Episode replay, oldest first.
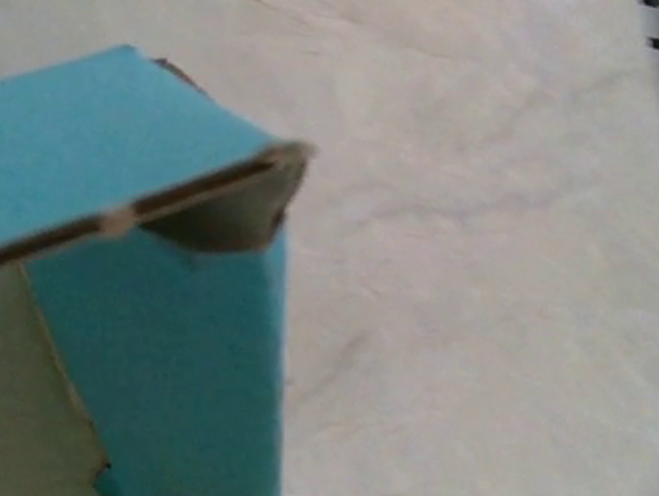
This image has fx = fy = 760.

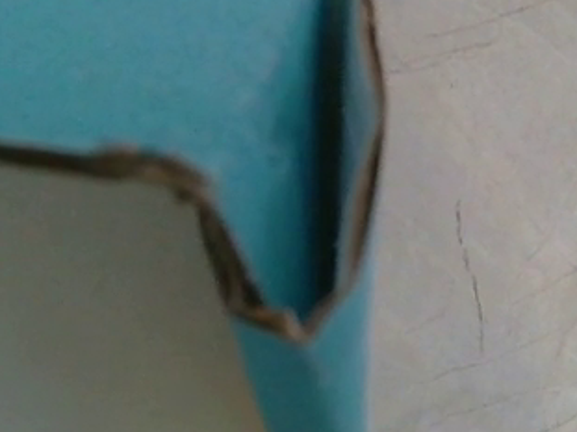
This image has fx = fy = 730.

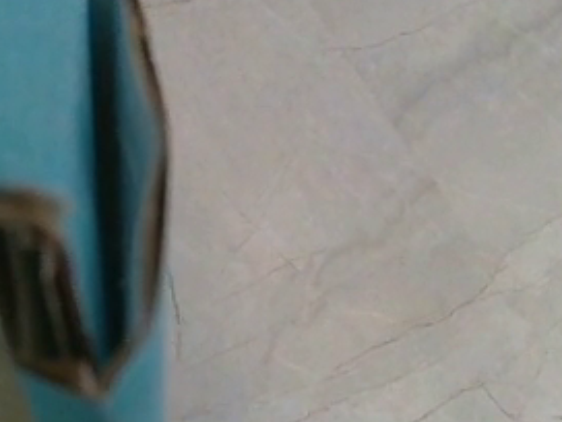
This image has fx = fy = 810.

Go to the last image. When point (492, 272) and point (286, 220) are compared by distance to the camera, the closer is point (286, 220).
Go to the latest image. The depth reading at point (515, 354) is 274 mm.
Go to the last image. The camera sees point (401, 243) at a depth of 251 mm.
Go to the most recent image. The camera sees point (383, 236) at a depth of 247 mm.
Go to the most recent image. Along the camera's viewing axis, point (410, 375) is 251 mm out.
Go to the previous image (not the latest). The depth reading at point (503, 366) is 218 mm.
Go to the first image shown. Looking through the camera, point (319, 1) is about 364 mm away.
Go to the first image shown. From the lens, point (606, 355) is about 416 mm away.
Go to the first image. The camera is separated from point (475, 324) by 369 mm.
